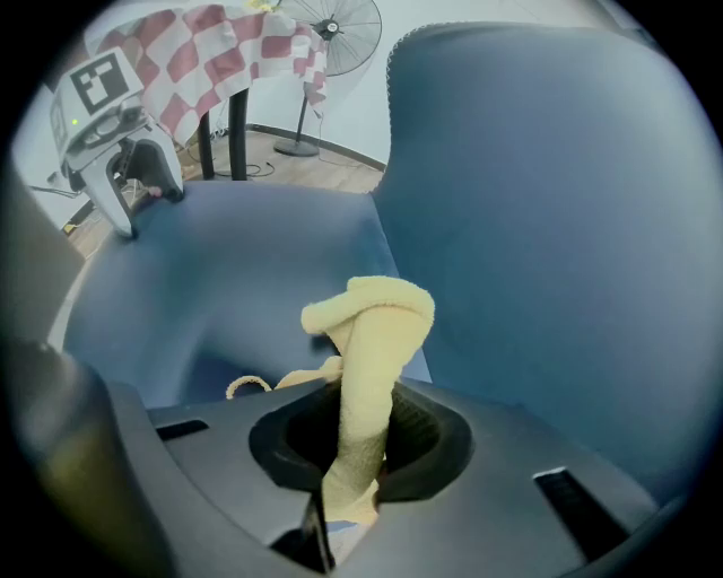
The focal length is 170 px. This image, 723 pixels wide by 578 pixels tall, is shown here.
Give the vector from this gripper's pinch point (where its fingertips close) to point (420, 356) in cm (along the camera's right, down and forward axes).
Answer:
(6.1, 1.1, 4.5)

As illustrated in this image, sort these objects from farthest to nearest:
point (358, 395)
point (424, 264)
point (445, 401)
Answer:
point (424, 264) > point (358, 395) > point (445, 401)

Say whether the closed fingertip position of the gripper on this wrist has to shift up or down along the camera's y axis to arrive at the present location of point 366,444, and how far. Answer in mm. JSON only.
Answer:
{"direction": "down", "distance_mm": 36}

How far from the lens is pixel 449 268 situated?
129mm

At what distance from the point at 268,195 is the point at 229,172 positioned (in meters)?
1.165

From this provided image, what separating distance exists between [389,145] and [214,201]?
1.762m

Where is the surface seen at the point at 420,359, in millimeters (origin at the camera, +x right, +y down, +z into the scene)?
(53, 66, 150)

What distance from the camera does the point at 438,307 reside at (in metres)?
0.139

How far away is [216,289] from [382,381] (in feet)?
0.498

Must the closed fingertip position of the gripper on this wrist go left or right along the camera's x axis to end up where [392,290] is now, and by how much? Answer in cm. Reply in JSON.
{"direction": "right", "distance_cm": 2.3}

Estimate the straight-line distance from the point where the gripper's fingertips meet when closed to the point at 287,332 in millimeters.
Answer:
62

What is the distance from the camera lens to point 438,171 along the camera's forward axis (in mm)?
130

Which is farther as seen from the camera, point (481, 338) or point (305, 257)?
point (305, 257)

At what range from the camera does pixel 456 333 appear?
120 mm

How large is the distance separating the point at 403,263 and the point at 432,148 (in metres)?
0.123

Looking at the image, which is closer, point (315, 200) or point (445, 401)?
point (445, 401)

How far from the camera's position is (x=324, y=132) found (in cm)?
129.3

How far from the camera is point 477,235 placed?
0.103 m

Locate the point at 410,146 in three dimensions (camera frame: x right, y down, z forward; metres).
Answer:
(0.053, -0.165, 0.160)

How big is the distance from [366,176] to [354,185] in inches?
10.81

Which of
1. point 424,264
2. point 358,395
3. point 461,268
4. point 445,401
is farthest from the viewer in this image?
point 424,264

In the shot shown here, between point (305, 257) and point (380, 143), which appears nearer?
point (305, 257)

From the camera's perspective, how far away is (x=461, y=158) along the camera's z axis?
106 millimetres

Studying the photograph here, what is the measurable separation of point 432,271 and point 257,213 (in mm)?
203

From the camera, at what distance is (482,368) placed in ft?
0.317

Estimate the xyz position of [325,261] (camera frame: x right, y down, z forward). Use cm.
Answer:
(-4.0, -2.9, 17.6)

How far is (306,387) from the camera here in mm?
77
